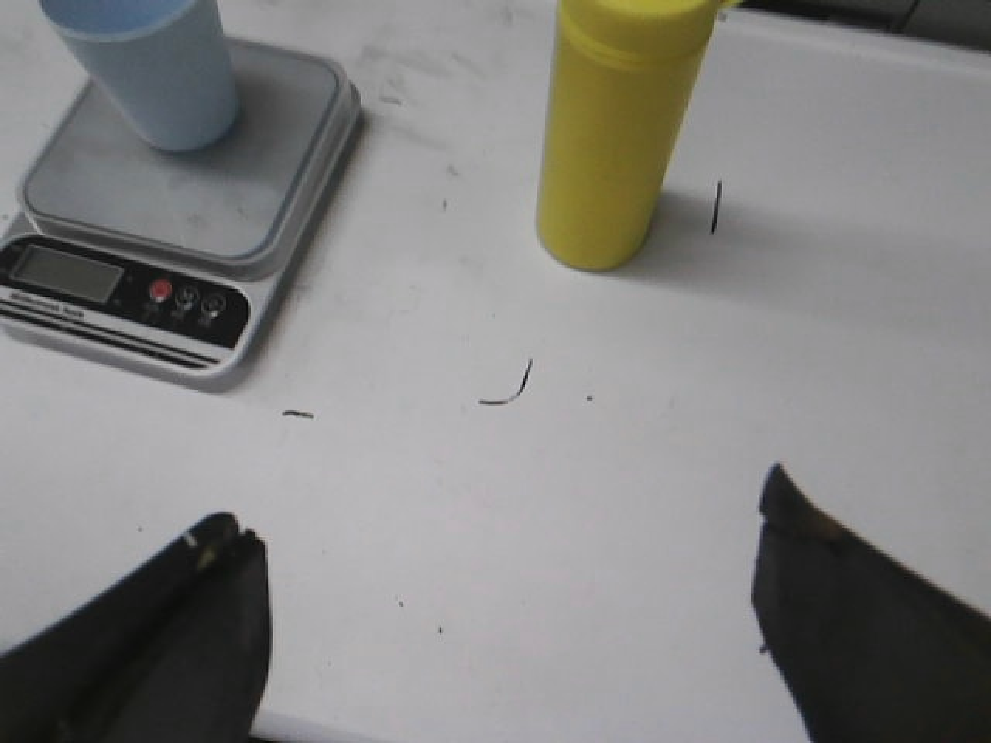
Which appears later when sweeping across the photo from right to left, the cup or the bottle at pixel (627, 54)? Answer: The cup.
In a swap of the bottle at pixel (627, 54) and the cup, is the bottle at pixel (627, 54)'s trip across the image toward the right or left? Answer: Left.
